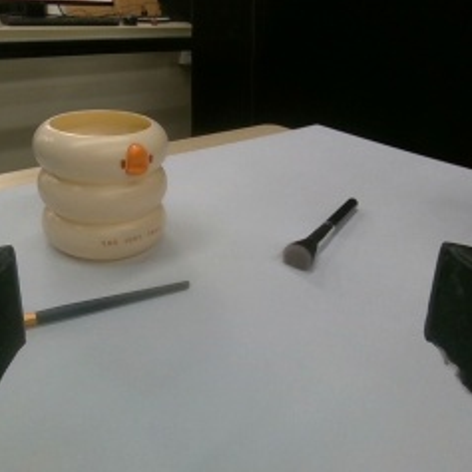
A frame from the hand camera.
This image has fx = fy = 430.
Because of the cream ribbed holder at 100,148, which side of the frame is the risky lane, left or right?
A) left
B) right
A
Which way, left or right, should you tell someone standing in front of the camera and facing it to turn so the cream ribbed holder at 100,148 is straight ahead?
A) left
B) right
B
